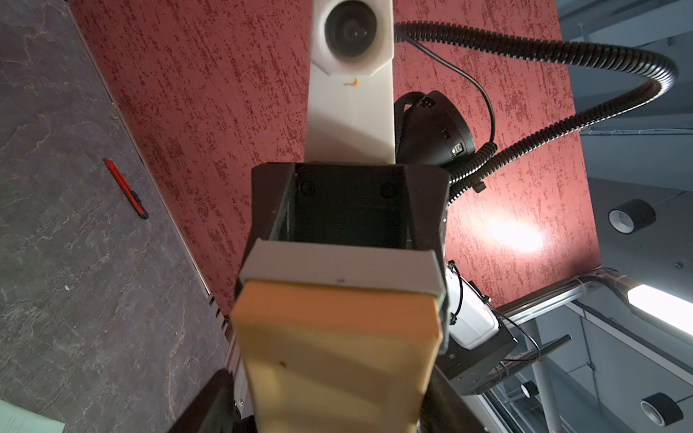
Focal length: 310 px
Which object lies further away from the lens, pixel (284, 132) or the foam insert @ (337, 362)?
The farther one is pixel (284, 132).
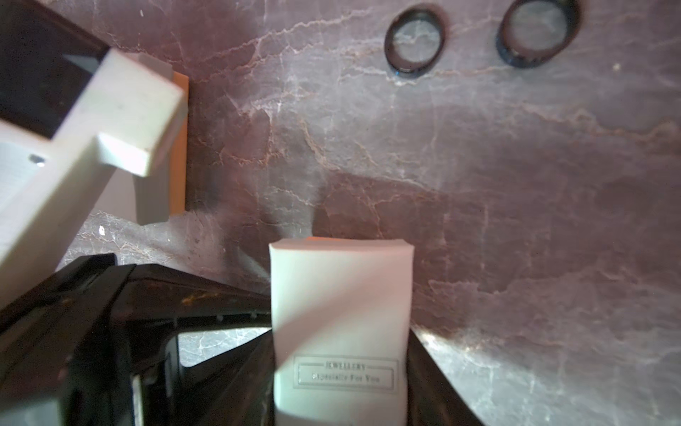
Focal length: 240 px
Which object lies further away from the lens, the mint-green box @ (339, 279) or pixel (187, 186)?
The farther one is pixel (187, 186).
